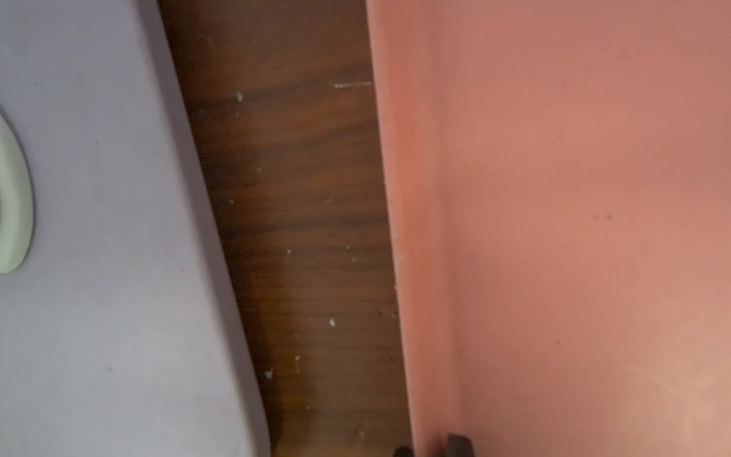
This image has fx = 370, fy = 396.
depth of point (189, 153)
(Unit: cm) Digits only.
10.7
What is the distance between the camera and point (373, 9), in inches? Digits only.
3.1
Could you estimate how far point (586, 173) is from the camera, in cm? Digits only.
7.1
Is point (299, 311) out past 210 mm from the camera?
no
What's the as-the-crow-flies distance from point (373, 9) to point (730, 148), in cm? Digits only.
7.4
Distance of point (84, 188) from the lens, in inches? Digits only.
5.4
